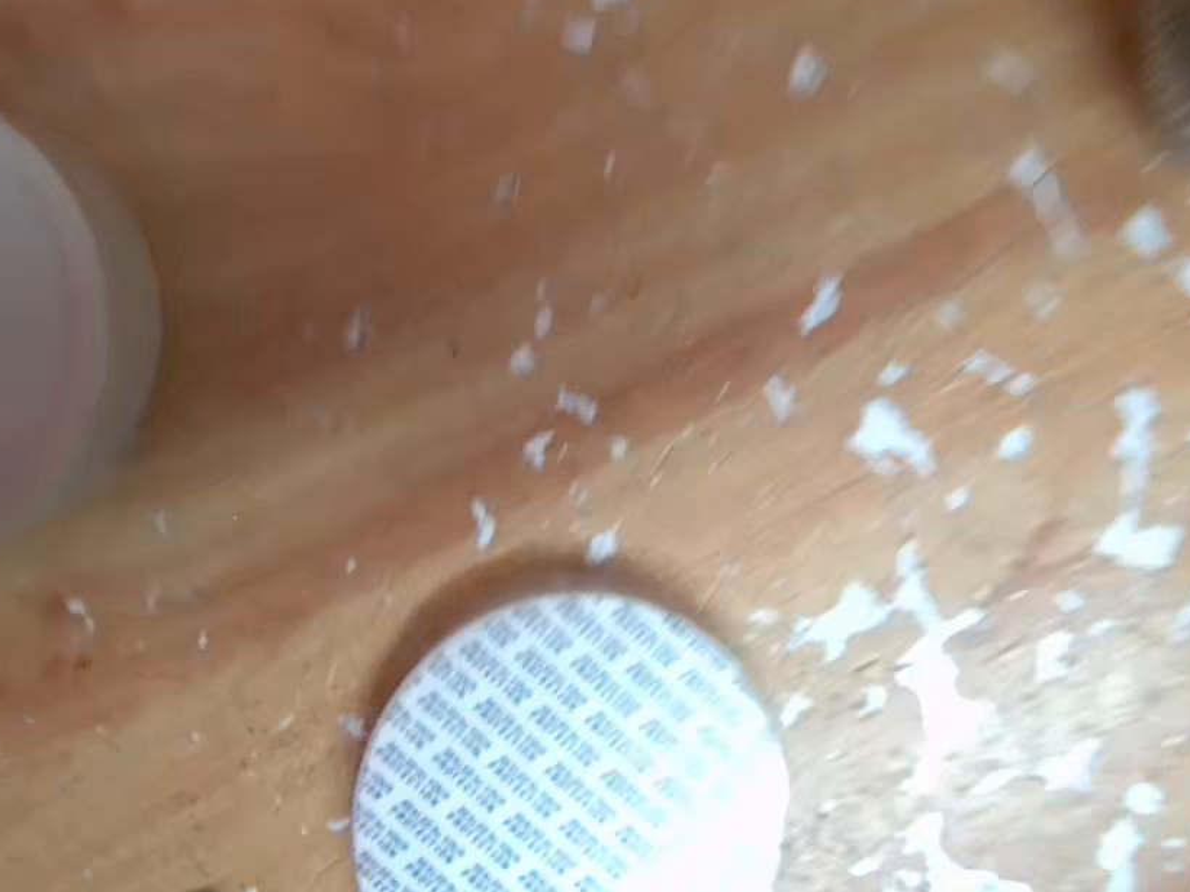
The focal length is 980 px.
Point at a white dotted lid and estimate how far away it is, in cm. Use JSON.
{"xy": [579, 823], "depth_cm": 19.0}
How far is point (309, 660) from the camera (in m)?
0.194
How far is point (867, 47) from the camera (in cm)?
20.4
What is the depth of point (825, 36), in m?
0.203
